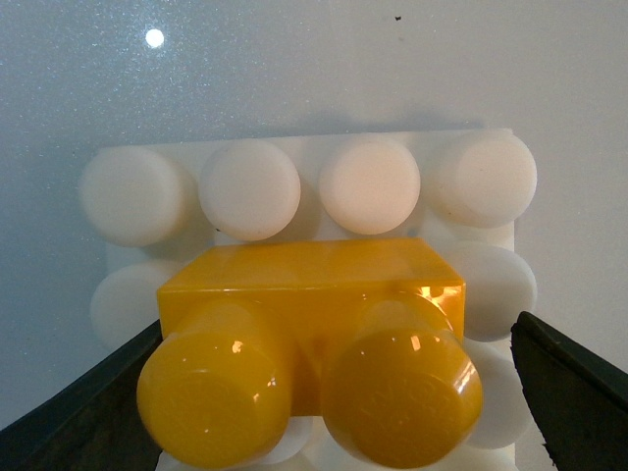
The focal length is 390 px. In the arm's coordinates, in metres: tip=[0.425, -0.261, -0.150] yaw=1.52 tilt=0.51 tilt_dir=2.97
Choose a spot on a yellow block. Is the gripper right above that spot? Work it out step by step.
Yellow block: pixel (309, 325)
Going straight down, the gripper lands at: (347, 323)
Offset right in the picture ≈ -0.011 m
Offset up in the picture ≈ 0.005 m
Picture right, in the arm's axes = (cos(yaw), sin(yaw)) = (cos(1.52), sin(1.52)) = (0.051, 0.999)
Picture up, in the arm's axes = (-sin(yaw), cos(yaw)) = (-0.999, 0.051)
Move = offset right × picture right + offset up × picture up = -0.011 × (0.051, 0.999) + 0.005 × (-0.999, 0.051) = (-0.006, -0.011) m
Goal = tip + move = (0.425, -0.261) + (-0.006, -0.011) = (0.419, -0.272) m
Length of the move = √((-0.006)² + (-0.011)²) = 0.013 m
Lined up (within 0.02 m)? 0.013 < 0.02, so yes
